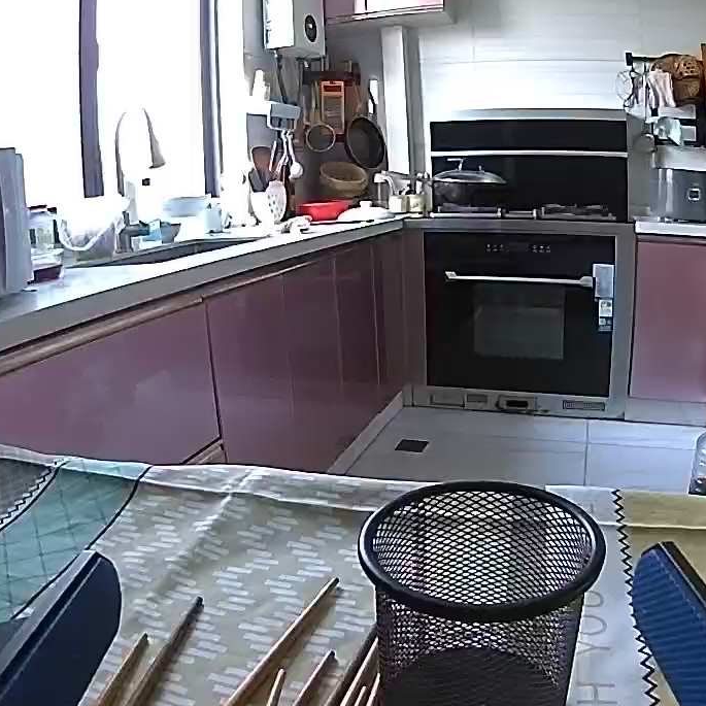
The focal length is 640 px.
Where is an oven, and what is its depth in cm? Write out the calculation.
Position in the image: (526, 321)
Opposite edges: (424, 311), (630, 321)
Apparent size = √((630 − 424)² + (321 − 311)²) = 206 px
Actual size ≈ 80.3 cm
Distance = focal length × actual size ÷ apparent size = 640 × 80.3 ÷ 206 = 249.5 cm
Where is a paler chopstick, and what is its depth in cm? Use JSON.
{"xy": [240, 697], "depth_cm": 25.6}
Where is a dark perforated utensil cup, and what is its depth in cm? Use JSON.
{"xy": [480, 571], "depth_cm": 24.0}
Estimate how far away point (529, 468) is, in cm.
204.2
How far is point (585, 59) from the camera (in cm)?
245.1
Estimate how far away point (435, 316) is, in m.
2.486
